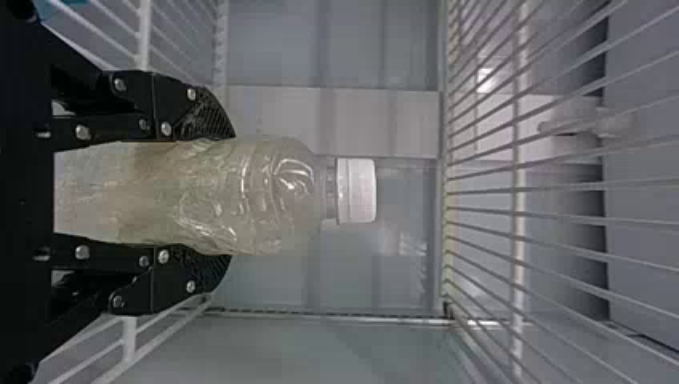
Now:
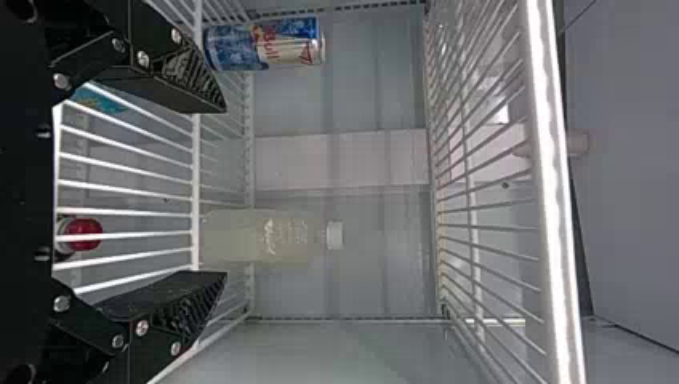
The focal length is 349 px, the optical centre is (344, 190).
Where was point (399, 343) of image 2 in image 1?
[401, 352]
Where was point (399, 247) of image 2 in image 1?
[396, 231]
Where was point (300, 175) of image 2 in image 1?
[282, 136]
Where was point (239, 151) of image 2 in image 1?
hidden
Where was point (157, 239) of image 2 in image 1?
hidden
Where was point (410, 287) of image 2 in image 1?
[406, 279]
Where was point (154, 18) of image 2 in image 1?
moved
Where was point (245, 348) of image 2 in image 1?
[202, 354]
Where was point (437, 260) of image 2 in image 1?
[442, 249]
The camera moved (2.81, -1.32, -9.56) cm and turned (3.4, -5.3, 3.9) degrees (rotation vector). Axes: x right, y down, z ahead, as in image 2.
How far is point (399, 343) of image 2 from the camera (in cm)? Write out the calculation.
In image 1: (401, 352)
Lens distortion: small
Without the rotation = (401, 352) rotated by (-3.4, 5.3, -3.9) degrees = (449, 376)
Shift in x = 449 - 399 = 50 px
Pixels from centre = 449 - 344 = 105 px
Depth = (focal length * move right - pixels from centre * move ahead) / shift = (349 * 2.81 - 105 * (-9.56)) / 50 = (980.69 - (-1003.8)) / 50 = 1984.49 / 50 = 39.7 cm
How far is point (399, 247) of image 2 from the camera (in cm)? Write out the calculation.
In image 1: (396, 231)
Lens distortion: small
Without the rotation = (396, 231) rotated by (-3.4, 5.3, -3.9) degrees = (434, 248)
Shift in x = 434 - 399 = 35 px
Pixels from centre = 434 - 344 = 90 px
Depth = (focal length * move right - pixels from centre * move ahead) / shift = (349 * 2.81 - 90 * (-9.56)) / 35 = (980.69 - (-860.4)) / 35 = 1841.09 / 35 = 52.6 cm
